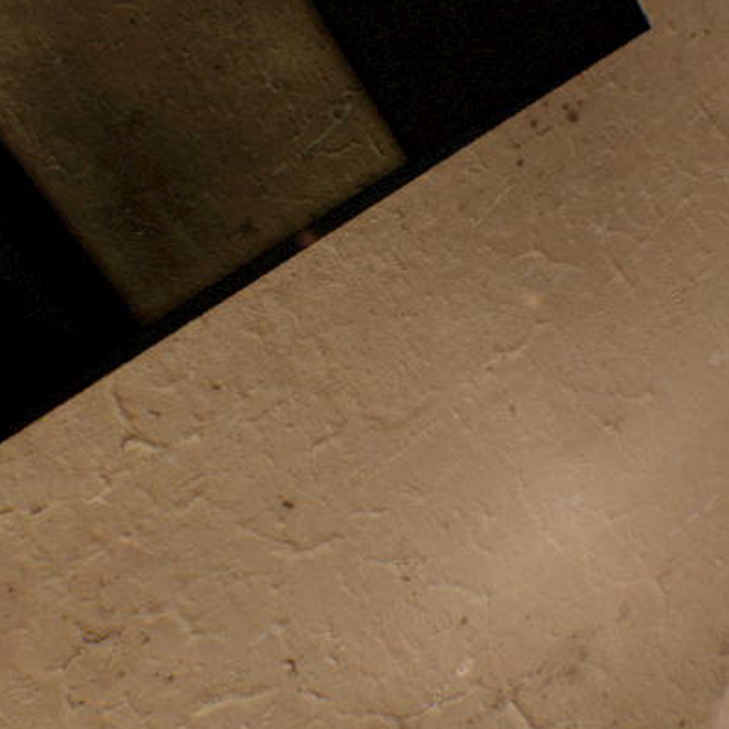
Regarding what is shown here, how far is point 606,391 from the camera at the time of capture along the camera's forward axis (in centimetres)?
226

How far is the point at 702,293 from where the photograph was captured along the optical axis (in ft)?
7.31

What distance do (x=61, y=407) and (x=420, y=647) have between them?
1.52m

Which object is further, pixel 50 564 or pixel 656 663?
pixel 656 663

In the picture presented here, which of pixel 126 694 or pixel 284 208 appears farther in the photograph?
pixel 284 208

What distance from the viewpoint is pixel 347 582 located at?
228 centimetres

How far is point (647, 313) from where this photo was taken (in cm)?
221

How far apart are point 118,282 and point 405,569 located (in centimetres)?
496

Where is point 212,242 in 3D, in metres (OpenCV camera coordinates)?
(-1.55, -1.31, 6.23)

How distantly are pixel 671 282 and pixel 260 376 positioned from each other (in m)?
1.61

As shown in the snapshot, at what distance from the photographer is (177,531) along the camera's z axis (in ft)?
7.08

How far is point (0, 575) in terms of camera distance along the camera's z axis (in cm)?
211

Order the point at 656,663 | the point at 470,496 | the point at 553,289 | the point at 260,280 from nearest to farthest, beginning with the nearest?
the point at 260,280 → the point at 553,289 → the point at 470,496 → the point at 656,663

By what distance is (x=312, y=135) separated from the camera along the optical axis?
20.0 ft

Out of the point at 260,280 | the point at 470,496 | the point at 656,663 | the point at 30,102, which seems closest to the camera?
the point at 260,280

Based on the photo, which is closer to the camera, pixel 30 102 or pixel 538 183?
pixel 538 183

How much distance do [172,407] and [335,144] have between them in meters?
4.80

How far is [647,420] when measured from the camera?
7.59ft

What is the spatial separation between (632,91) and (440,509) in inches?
68.3

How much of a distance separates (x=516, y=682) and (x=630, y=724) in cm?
59

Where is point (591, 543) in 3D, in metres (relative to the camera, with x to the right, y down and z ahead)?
(0.92, 0.70, 2.40)

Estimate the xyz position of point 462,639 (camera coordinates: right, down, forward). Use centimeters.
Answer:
(39, 102, 240)

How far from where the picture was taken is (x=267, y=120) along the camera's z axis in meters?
6.01
